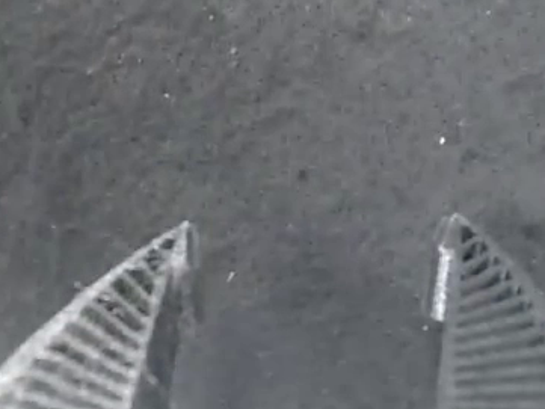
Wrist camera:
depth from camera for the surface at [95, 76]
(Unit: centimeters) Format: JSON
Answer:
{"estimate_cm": 14.8}
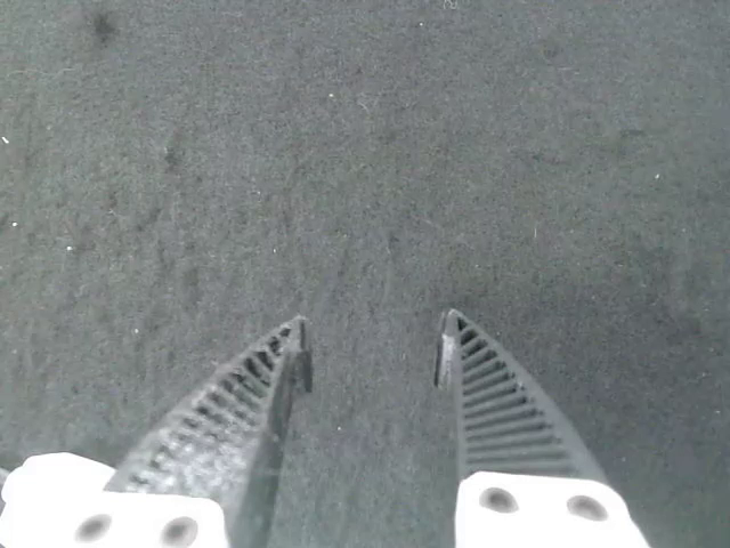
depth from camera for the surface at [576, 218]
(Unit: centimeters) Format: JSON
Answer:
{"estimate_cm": 17.9}
